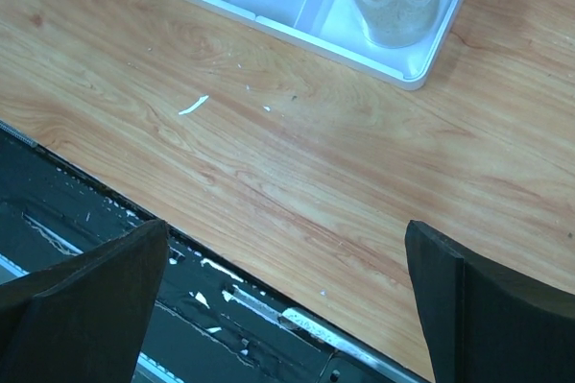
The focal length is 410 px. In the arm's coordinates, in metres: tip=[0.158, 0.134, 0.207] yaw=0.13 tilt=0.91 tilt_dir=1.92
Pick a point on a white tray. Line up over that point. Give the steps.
White tray: at (303, 11)
Where the gripper would land: (360, 202)
Error right in the image ~ -0.042 m
Error up in the image ~ 0.151 m
Image right, in the arm's axes = (cos(yaw), sin(yaw)) = (cos(0.13), sin(0.13)) = (0.992, 0.130)
Image up, in the arm's axes = (-sin(yaw), cos(yaw)) = (-0.130, 0.992)
Move = error right * image right + error up * image up = -0.042 * (0.992, 0.130) + 0.151 * (-0.130, 0.992) = (-0.061, 0.144) m
Goal = tip + move = (0.158, 0.134) + (-0.061, 0.144) = (0.097, 0.278) m
Length of the move = sqrt((-0.061)**2 + 0.144**2) = 0.156 m
Lined up already (within 0.02 m)? 0.156 >= 0.02, so no
